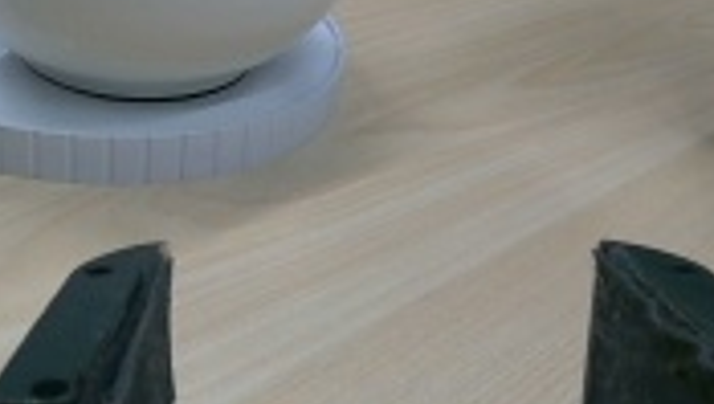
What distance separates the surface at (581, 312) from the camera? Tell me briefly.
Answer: The depth is 23.7 centimetres.
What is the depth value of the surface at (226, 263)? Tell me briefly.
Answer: Depth: 22.8 centimetres.
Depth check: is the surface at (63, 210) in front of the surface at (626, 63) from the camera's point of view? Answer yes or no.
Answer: Yes
